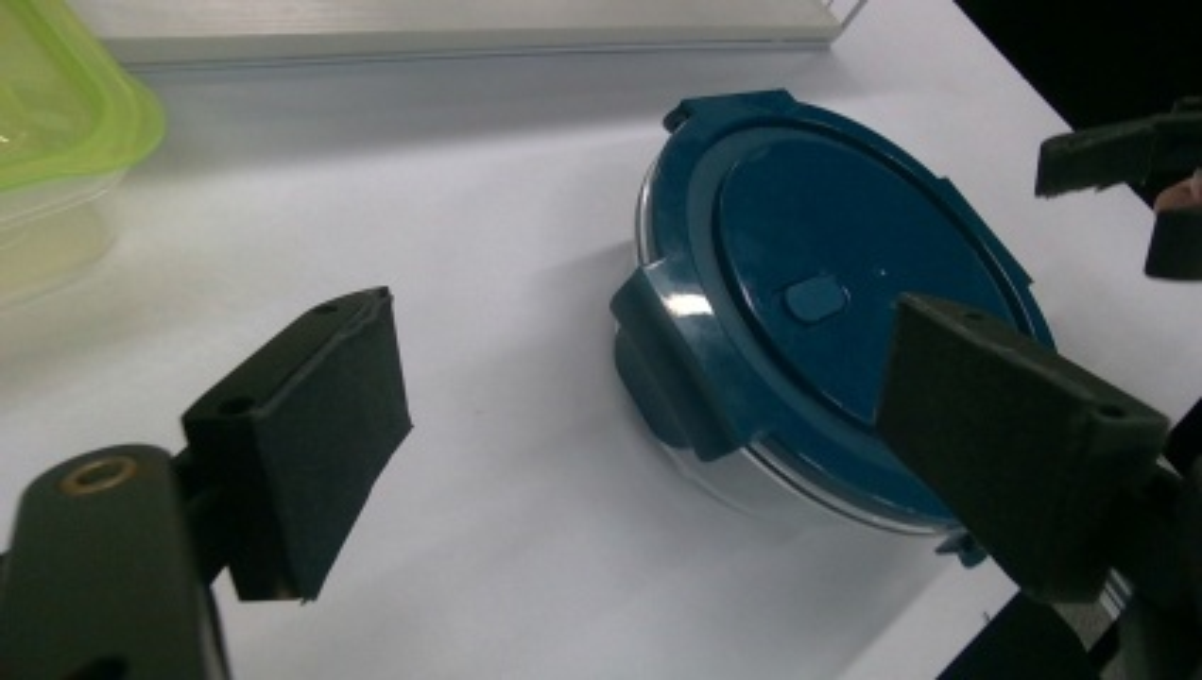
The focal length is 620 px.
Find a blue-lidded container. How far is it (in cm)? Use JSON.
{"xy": [798, 222], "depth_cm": 18.1}
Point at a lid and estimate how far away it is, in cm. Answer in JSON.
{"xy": [80, 117], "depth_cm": 14.2}
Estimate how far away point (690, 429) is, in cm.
15.0
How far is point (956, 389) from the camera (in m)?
0.087
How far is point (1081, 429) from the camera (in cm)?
6.8
